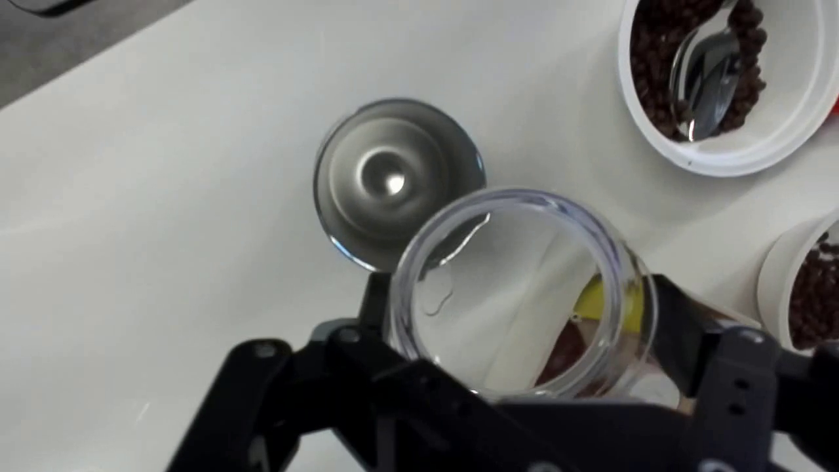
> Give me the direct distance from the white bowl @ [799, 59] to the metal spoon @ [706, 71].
~0.063 meters
